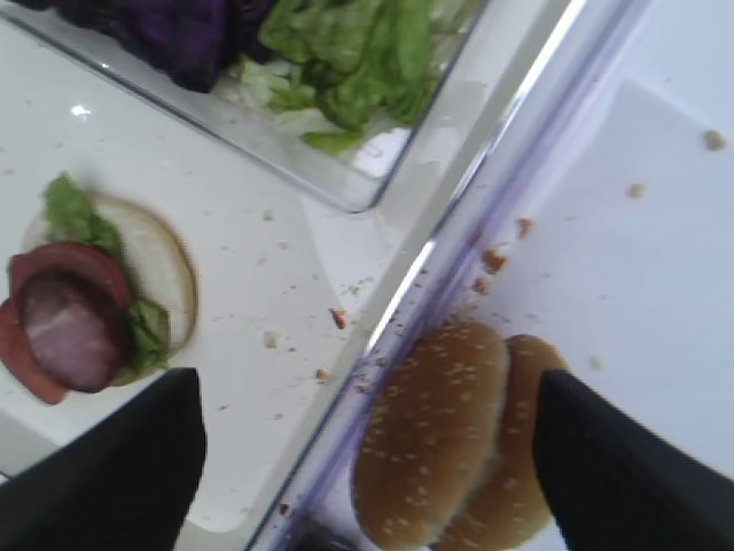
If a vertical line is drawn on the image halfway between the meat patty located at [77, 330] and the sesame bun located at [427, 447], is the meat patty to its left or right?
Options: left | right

left

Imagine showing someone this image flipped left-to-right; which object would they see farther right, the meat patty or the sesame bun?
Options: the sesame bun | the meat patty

the meat patty

